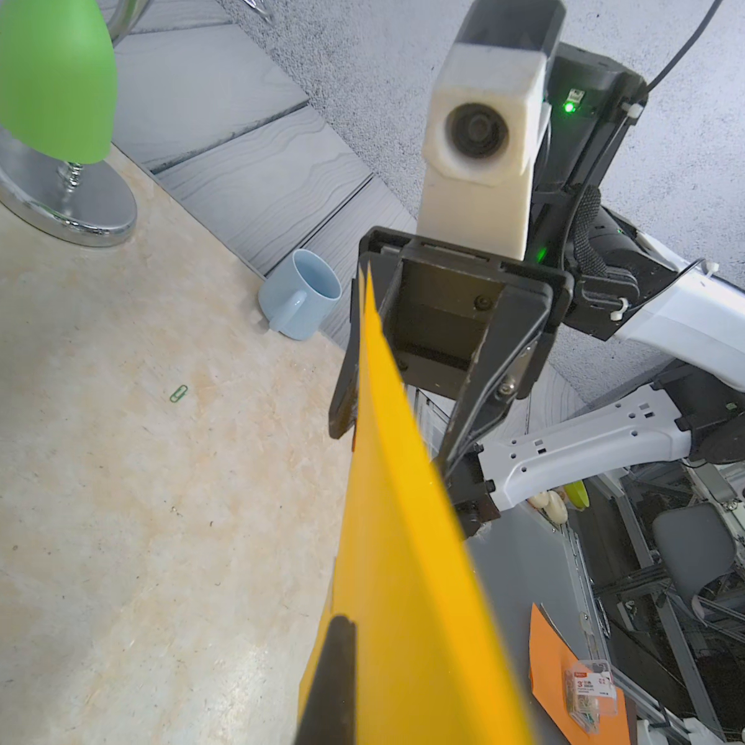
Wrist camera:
In this image, the depth of the mug is roughly 564 mm.
Measured across, the mug comes to 96 mm.
